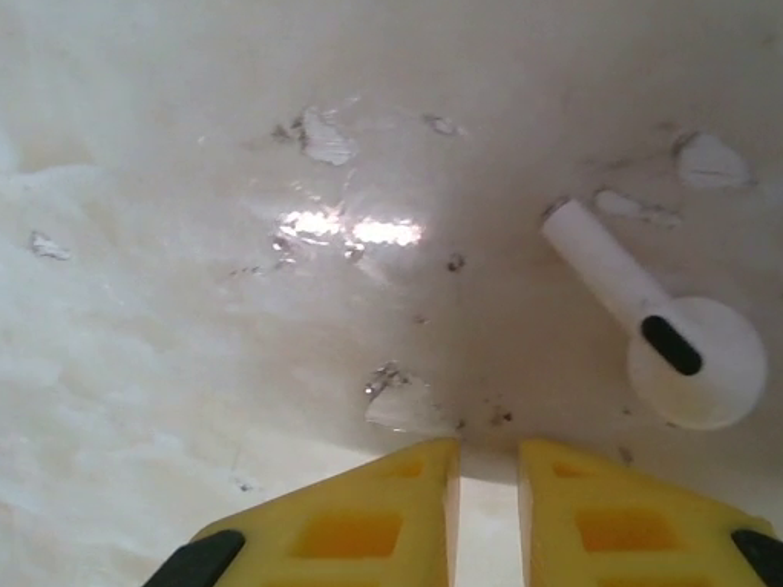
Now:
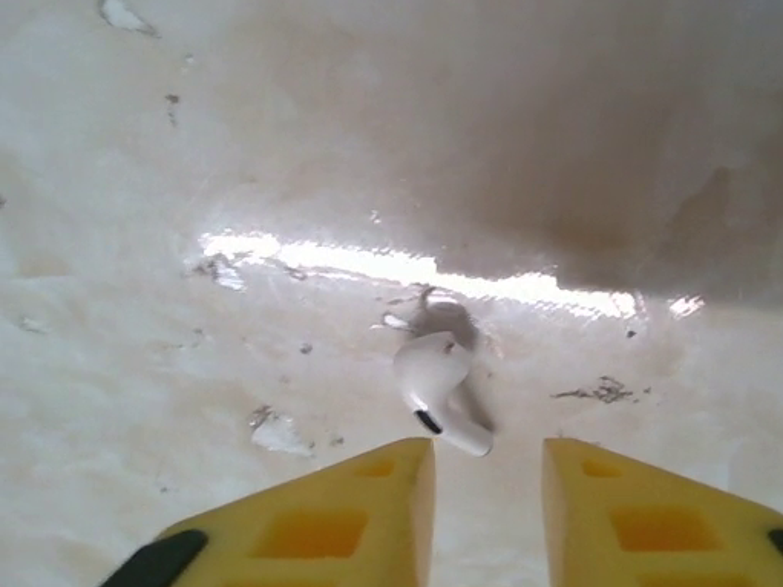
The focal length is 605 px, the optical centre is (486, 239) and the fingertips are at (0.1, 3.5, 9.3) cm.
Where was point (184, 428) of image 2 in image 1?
[269, 399]
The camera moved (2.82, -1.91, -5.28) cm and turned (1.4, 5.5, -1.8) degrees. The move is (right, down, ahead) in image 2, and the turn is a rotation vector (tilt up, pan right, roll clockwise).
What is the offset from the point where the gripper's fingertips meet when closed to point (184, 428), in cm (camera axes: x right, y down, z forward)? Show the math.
Same point in image 1: (269, 399)
Lens distortion: small, but there's too little parallax to triangulate reliably
Depth by eye ≈ 14.9 cm
Right of the camera = (x - centre x) × depth / focal length = (184 - 486) × 14.9 / 605 = -7.4 cm
Down from the camera = (y - centre y) × depth / focal length = (428 - 239) × 14.9 / 605 = 4.7 cm
From the fingertips = (right, down, depth) - fingertips = (-7.4, 4.7, 14.9) - (0.1, 3.5, 9.3) = (-7.5, 1.2, 5.6) cm
Between the fingers? no
